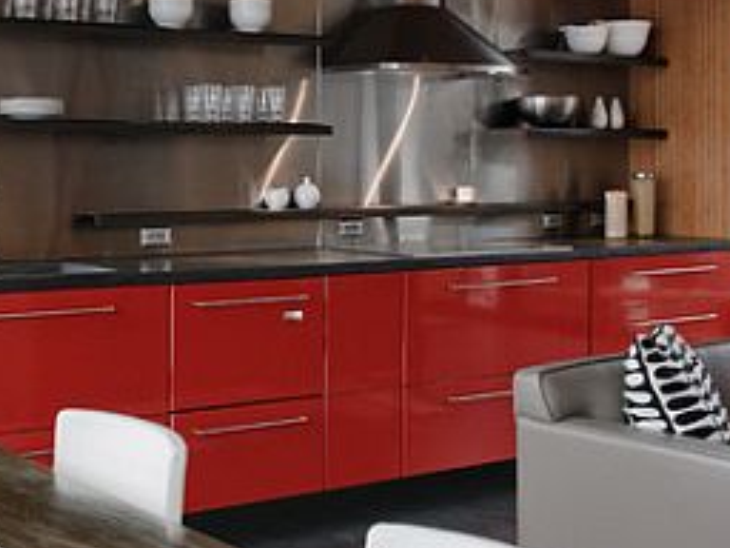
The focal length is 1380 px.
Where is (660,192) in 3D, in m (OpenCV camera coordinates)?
(1.31, -0.37, 6.21)

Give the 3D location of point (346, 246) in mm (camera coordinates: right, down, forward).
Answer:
(-73, -106, 5320)

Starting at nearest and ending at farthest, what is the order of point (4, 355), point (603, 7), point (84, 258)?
point (4, 355) → point (84, 258) → point (603, 7)

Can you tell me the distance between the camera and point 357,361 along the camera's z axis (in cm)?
459

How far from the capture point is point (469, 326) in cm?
488

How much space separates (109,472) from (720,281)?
404 centimetres

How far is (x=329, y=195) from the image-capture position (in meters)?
5.32

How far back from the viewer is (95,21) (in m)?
4.50

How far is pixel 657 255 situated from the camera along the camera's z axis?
549 cm

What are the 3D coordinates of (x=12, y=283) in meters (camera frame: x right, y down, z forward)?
(-0.99, 0.03, 3.84)

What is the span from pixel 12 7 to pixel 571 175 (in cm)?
274

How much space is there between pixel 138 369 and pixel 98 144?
98 cm

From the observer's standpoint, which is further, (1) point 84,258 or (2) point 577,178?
(2) point 577,178

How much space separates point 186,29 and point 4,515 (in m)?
2.95

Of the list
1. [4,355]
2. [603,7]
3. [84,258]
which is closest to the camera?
[4,355]

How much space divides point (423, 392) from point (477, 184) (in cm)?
129

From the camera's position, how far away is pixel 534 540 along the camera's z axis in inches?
134

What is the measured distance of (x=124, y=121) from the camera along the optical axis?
15.3ft

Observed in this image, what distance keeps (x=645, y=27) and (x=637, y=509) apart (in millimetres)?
3277

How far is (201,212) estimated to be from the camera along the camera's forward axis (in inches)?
194

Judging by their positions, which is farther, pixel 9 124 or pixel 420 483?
pixel 420 483

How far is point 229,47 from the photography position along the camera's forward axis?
4.99 m

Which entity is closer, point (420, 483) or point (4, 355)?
point (4, 355)
